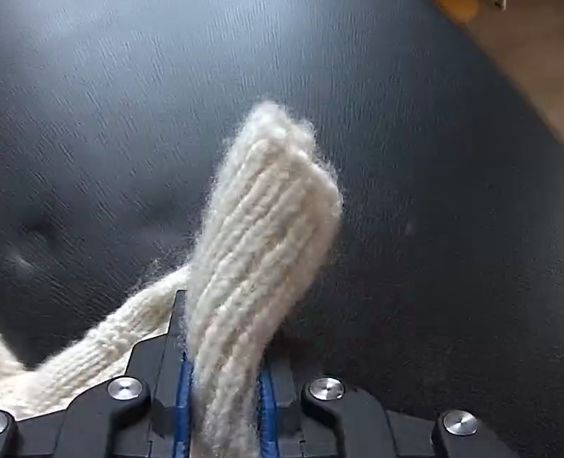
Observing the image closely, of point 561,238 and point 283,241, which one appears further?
point 561,238

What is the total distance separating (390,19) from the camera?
10.02 inches

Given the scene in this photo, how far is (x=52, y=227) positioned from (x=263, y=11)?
0.18m

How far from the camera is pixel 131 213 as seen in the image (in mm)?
177

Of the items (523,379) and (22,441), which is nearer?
(22,441)

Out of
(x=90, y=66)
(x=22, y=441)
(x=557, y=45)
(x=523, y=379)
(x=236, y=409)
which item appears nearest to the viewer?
(x=22, y=441)

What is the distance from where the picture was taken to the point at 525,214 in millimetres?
198

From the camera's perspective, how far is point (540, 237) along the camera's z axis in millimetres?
193

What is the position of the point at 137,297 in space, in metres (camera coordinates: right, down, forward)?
(-0.051, 0.025, 0.149)

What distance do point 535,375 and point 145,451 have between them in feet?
0.55

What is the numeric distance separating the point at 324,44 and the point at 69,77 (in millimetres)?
146

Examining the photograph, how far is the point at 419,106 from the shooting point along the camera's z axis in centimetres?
22.2

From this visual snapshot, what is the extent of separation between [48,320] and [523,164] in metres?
0.24

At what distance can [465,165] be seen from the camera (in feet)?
0.68

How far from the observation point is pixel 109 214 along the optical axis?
0.18m

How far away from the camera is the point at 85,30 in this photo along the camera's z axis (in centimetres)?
22.8

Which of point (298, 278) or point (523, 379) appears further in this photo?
point (523, 379)

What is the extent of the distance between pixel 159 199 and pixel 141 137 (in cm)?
3.6

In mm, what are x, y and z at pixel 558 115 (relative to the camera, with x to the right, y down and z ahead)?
(770, -281, 1001)

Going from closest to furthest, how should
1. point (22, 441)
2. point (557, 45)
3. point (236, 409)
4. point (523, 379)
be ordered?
point (22, 441) → point (236, 409) → point (523, 379) → point (557, 45)

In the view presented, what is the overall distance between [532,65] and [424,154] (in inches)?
46.40

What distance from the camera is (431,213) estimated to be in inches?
7.60

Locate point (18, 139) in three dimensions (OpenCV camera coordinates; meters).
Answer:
(-0.132, -0.043, 0.188)
